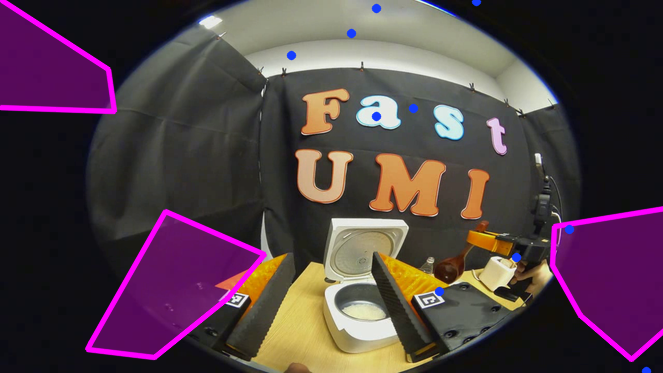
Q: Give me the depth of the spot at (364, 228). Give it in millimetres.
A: 402
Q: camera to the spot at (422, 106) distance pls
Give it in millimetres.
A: 692
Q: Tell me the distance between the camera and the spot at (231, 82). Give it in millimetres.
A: 566
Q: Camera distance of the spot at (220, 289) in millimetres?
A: 66
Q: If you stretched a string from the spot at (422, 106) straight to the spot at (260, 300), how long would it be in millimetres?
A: 1001
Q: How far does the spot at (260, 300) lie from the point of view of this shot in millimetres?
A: 70
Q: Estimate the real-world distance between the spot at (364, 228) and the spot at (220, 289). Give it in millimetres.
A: 371
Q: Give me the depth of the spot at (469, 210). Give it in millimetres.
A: 656
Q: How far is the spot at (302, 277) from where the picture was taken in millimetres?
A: 681
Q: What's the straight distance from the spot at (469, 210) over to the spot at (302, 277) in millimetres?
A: 951
